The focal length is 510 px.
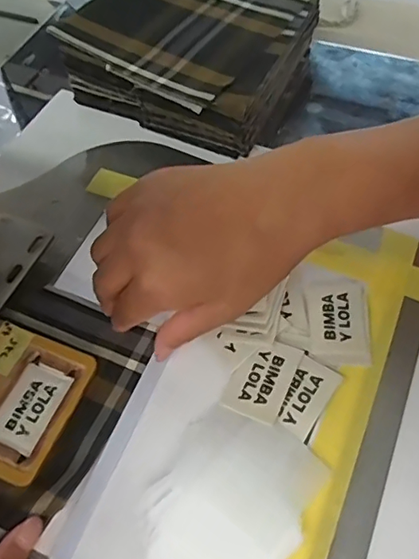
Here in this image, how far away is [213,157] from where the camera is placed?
0.406m

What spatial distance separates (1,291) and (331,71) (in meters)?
0.327

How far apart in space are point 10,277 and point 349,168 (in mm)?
232

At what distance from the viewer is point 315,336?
31.5cm

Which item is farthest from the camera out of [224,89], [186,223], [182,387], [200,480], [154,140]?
[154,140]

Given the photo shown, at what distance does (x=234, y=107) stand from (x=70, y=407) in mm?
227

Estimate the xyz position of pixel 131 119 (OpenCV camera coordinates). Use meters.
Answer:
(-0.066, -0.137, 0.437)

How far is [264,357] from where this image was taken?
311 mm

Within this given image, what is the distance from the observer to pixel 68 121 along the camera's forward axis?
0.441m

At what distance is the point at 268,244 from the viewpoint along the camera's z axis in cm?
25.5

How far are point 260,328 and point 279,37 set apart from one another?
0.759ft

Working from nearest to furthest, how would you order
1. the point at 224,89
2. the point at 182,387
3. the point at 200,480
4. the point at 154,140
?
the point at 200,480 < the point at 182,387 < the point at 224,89 < the point at 154,140

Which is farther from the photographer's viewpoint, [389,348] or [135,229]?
[389,348]

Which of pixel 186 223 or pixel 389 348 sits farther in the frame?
pixel 389 348

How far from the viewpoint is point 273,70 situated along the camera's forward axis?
0.385 meters

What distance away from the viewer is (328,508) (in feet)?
0.883

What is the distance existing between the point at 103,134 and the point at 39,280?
14.3cm

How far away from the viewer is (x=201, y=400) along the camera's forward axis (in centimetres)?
30.7

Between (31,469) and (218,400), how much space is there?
11.0cm

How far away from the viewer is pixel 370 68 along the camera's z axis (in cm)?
44.2

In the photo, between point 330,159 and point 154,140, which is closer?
point 330,159

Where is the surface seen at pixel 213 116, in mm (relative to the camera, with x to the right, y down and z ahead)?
(3, -119, 371)

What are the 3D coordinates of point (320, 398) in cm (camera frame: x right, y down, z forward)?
(6.4, 6.8, 29.7)
